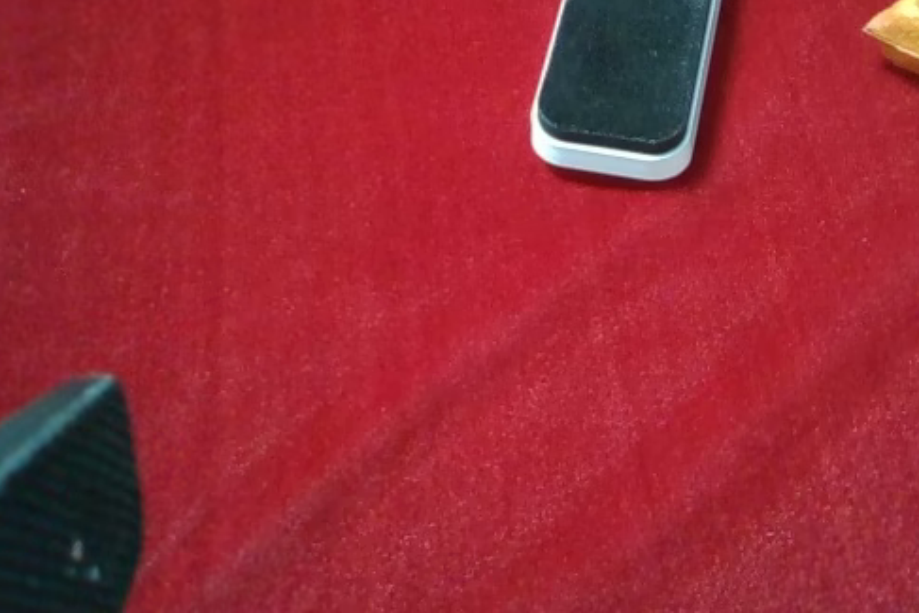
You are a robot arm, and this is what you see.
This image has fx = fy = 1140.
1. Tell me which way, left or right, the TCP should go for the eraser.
right
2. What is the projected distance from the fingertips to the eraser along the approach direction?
approximately 306 mm
